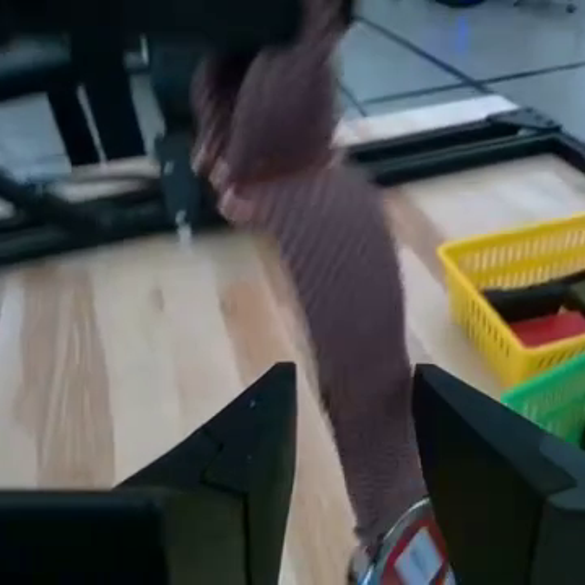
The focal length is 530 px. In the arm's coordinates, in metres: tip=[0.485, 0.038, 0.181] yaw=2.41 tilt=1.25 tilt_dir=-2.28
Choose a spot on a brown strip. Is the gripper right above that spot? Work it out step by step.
Brown strip: pixel (330, 259)
Where the gripper would land: (356, 385)
Gap right in the image ≈ -0.004 m
Gap up in the image ≈ 0.007 m
Image right, in the arm's axes = (cos(yaw), sin(yaw)) = (cos(2.41), sin(2.41)) = (-0.744, 0.668)
Image up, in the arm's axes = (-sin(yaw), cos(yaw)) = (-0.668, -0.744)
Move = gap right · image right + gap up · image up = -0.004 · (-0.744, 0.668) + 0.007 · (-0.668, -0.744) = (-0.002, -0.008) m
Goal = tip + move = (0.485, 0.038) + (-0.002, -0.008) = (0.483, 0.030) m
Distance to move = √((-0.002)² + (-0.008)²) = 0.008 m
Lined up (within 0.02 m)? 0.008 < 0.02, so yes
